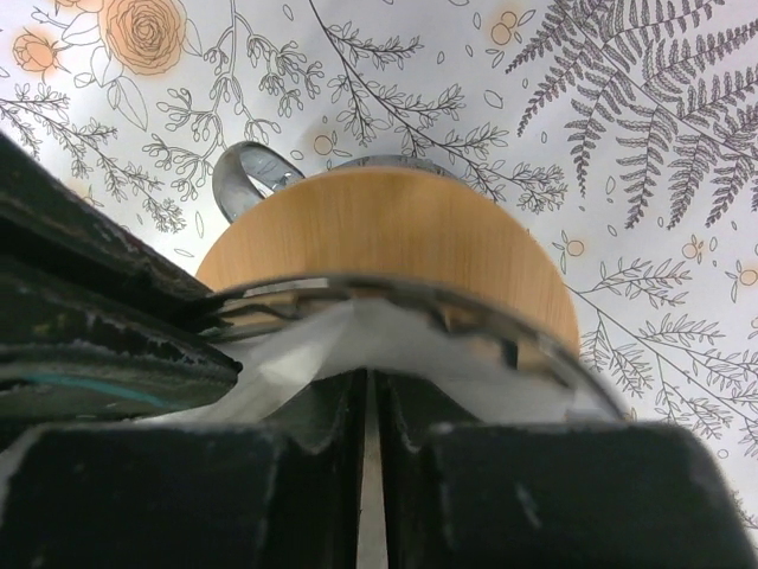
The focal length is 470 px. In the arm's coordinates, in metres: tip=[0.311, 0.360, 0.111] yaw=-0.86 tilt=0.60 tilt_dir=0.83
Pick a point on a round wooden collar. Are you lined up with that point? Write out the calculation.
Round wooden collar: at (398, 222)
Spot straight below the gripper: (370, 340)
Offset right in the picture ~ 0.010 m
Offset up in the picture ~ 0.040 m
Picture right, in the arm's axes = (cos(yaw), sin(yaw)) = (cos(-0.86), sin(-0.86)) = (0.652, -0.758)
Picture up, in the arm's axes = (-sin(yaw), cos(yaw)) = (0.758, 0.652)
Move = offset right * picture right + offset up * picture up = 0.010 * (0.652, -0.758) + 0.040 * (0.758, 0.652) = (0.037, 0.019) m
New position = tip + move = (0.311, 0.360) + (0.037, 0.019) = (0.348, 0.379) m
Distance to move = sqrt(0.037**2 + 0.019**2) = 0.042 m
Lined up (within 0.02 m)? 0.042 >= 0.02, so no
